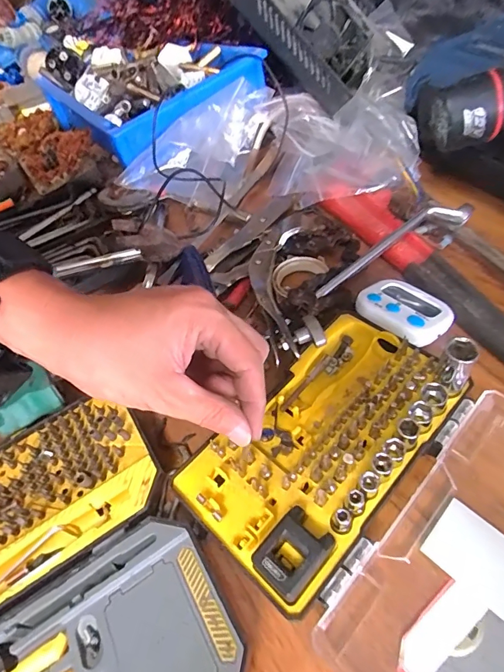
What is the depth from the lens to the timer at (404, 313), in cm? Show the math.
Edge pixels: (364, 289), (445, 332)
Actual span parallel to the image plane ~ 7.4 cm
Span in the image = sqrt((445 - 364)**2 + (332 - 289)**2) = 92 px
Focal length ~ 410 px
Depth = focal length * actual span / span in the image = 410 * 7.4 / 92 = 33.0 cm
